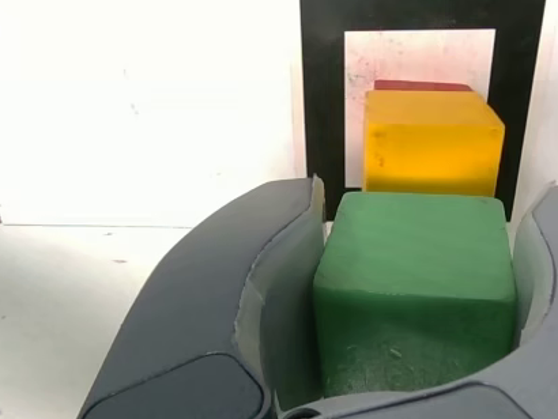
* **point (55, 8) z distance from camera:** 9.2 in
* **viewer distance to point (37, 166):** 10.6 in
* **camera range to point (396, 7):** 8.4 in
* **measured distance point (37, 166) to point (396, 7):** 7.2 in
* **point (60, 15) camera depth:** 9.2 in
